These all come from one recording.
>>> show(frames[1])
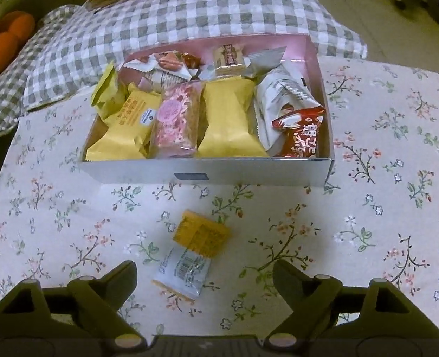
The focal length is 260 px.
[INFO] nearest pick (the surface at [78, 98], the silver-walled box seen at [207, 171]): silver-walled box seen at [207, 171]
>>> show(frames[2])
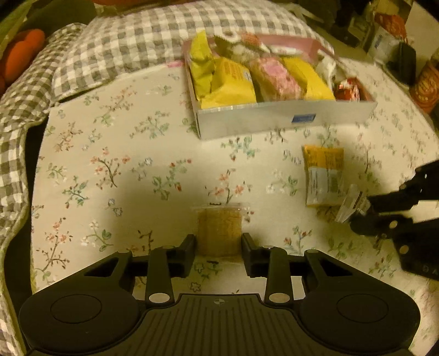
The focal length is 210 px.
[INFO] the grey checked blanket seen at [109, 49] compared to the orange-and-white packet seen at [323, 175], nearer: orange-and-white packet
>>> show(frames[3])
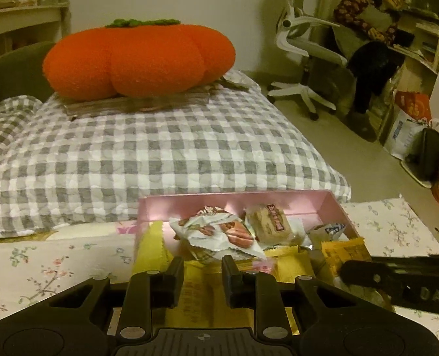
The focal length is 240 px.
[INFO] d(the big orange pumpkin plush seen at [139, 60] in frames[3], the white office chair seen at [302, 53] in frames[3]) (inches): 55.0
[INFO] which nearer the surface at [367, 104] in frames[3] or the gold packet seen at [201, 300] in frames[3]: gold packet seen at [201, 300] in frames[3]
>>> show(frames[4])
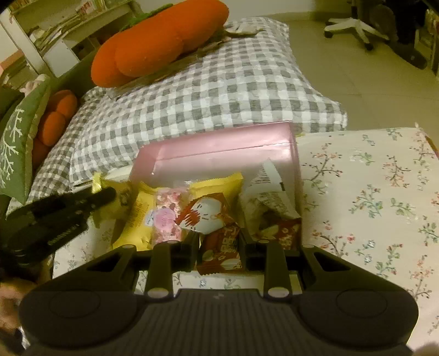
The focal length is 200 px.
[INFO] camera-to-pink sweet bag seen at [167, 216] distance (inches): 9.1
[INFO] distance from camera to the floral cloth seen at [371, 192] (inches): 8.4
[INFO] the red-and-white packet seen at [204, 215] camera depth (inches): 5.5
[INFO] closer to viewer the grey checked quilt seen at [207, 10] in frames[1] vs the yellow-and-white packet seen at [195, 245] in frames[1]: yellow-and-white packet
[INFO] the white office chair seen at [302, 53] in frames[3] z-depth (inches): 53.5
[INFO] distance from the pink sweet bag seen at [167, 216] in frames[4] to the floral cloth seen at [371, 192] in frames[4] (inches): 10.3
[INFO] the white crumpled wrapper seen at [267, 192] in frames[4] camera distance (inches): 8.0
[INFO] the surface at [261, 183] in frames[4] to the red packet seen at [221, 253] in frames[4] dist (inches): 4.0
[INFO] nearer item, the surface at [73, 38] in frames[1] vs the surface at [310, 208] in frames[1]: surface at [310, 208] in frames[1]
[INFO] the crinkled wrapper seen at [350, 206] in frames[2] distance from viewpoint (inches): 5.9
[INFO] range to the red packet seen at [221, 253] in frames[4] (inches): 5.2
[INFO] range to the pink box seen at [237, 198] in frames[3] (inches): 11.7
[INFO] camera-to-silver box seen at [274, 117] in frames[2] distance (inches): 8.5
